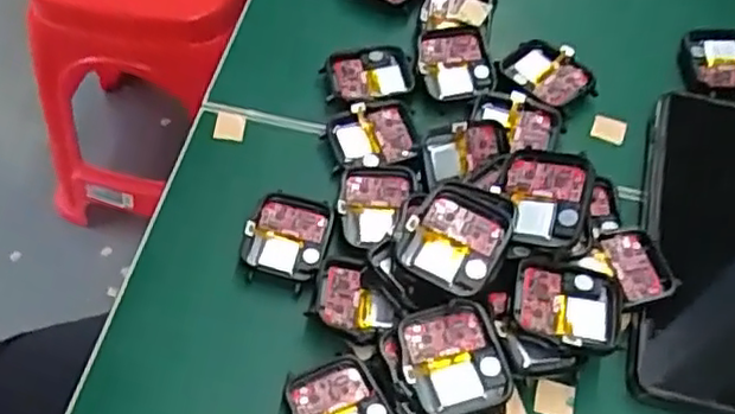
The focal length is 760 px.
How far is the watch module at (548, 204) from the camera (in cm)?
32.0
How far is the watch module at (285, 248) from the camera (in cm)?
35.1
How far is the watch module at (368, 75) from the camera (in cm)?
39.9
